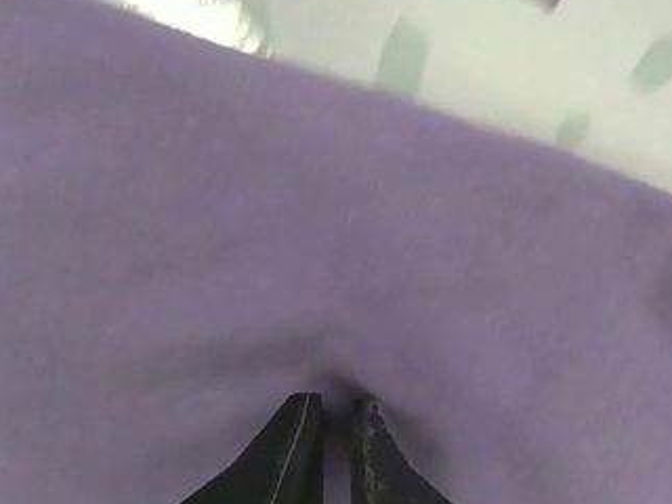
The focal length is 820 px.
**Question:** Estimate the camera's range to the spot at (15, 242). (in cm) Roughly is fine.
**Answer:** 15 cm

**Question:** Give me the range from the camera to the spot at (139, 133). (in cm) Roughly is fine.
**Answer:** 15 cm

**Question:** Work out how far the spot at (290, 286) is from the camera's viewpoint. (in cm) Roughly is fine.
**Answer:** 15 cm

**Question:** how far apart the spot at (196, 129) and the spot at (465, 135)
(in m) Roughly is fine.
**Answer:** 0.05 m

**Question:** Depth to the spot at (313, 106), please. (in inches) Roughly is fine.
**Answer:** 6 in

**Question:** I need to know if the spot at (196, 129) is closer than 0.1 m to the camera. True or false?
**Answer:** false

